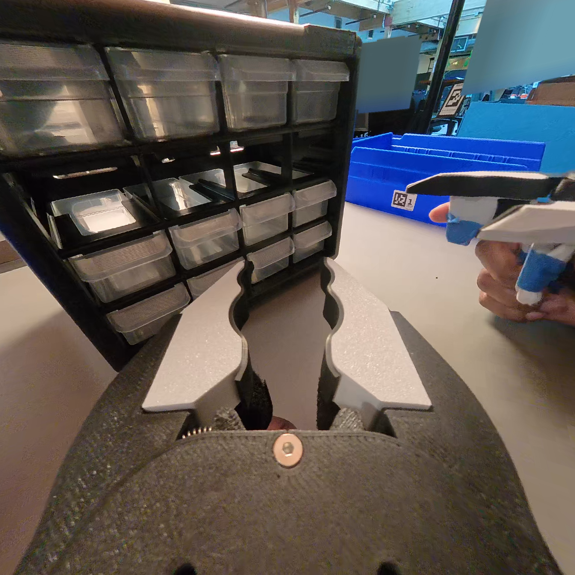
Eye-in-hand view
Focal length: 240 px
Input: Depth reading at the spot at <107, 113> in cm? Number only.
Output: 12.6
Input: Tell me the distance from the camera to the spot at <284, 28>. In cm, please. Number only.
Output: 15.3
Input: Which is closer to the camera if you compare the spot at <356, 226> and the spot at <172, 86>?
Output: spot at <172, 86>
Input: Measure the spot at <380, 418> to the spot at <356, 226>, straight line. In cm, please. Number only.
Output: 38.9
Input: What is the depth value of the spot at <380, 418> in cm? Number only.
Output: 6.3
